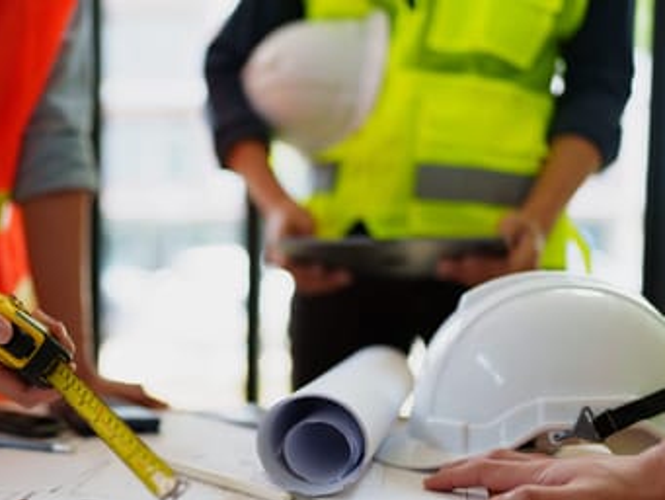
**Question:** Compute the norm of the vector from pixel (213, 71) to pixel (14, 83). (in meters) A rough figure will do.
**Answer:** It comes to 0.29m.

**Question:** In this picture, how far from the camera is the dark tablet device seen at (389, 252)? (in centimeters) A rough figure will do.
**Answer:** Its depth is about 162cm.

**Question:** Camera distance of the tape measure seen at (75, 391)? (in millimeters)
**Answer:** Around 1229mm.

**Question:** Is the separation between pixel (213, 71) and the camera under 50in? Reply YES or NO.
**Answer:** NO.

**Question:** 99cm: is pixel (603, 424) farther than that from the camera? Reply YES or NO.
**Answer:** YES.

